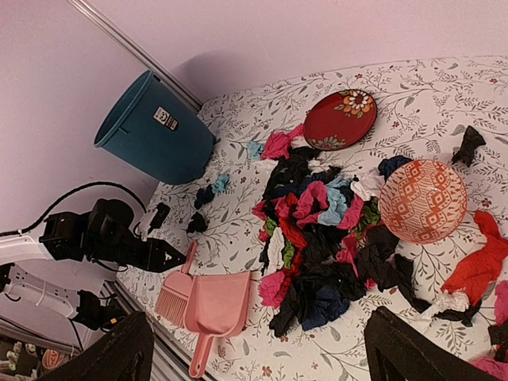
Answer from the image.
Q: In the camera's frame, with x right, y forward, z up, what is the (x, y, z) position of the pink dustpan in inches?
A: (-2.9, 18.3, -9.1)
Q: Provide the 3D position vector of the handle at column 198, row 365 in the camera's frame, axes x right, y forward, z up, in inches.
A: (-3.8, 15.3, -11.8)
